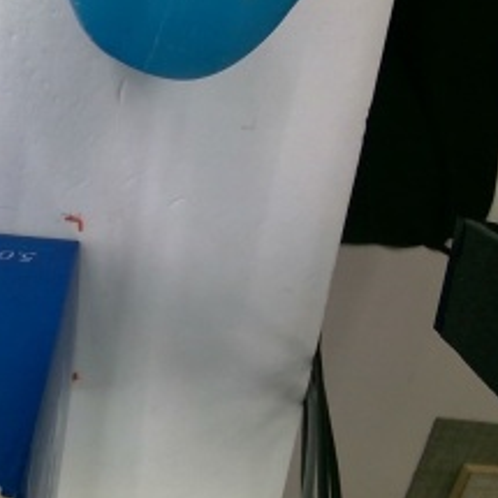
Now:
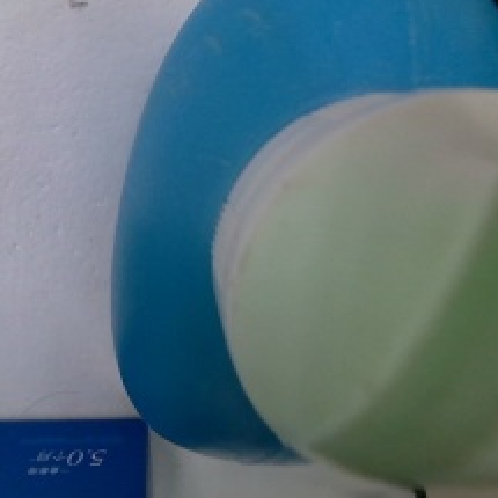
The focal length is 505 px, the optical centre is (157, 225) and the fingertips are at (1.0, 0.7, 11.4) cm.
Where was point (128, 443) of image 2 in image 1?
[58, 252]
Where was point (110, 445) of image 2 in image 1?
[40, 251]
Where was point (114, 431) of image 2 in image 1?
[46, 244]
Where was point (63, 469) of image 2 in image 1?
out of view
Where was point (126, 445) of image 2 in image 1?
[56, 254]
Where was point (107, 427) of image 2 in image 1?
[39, 241]
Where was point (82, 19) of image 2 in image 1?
out of view
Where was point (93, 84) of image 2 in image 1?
out of view
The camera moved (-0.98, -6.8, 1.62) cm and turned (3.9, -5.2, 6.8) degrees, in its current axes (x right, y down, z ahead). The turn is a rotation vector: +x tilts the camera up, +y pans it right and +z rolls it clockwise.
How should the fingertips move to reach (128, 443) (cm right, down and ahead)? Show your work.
Same point in image 1: (58, 252)
Lens distortion: small
With the camera's turn undone = (58, 252) rotated by (-3.9, 5.2, -6.8) degrees = (110, 295)
Disparity in y = 295 - 443 = -148 px
Pixels from centre = 295 - 225 = 70 px
Depth = (focal length * move down - pixels from centre * move ahead) / disparity = (505 * (-6.8) - 70 * 1.62) / (-148) = (-3434 - 113.4) / (-148) = -3547.4 / (-148) = 24.0 cm
Right of the camera = (x - centre x) * depth / focal length = (128 - 157) * 24.0 / 505 = -1.4 cm
Down from the camera = (y - centre y) * depth / focal length = (443 - 225) * 24.0 / 505 = 10.4 cm
Offset = (right, down, depth) - fingertips = (-1.4, 10.4, 24.0) - (1.0, 0.7, 11.4) = (-2.4, 9.7, 12.6) cm
Is that point where the fingertips would close? no
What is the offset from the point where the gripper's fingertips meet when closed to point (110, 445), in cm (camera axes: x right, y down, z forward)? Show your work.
Same point in image 1: (40, 251)
Lens distortion: small
With the camera's turn undone = (40, 251) rotated by (-3.9, 5.2, -6.8) degrees = (93, 296)
Disparity in y = 296 - 445 = -149 px
Pixels from centre = 296 - 225 = 71 px
Depth = (focal length * move down - pixels from centre * move ahead) / disparity = (505 * (-6.8) - 71 * 1.62) / (-149) = (-3434 - 115.02) / (-149) = -3549.02 / (-149) = 23.8 cm
Right of the camera ≈ -2.3 cm
Down from the camera ≈ 10.5 cm
Offset = (right, down, depth) - fingertips = (-2.3, 10.5, 23.8) - (1.0, 0.7, 11.4) = (-3.3, 9.8, 12.4) cm
Is that point where the fingertips would close? no
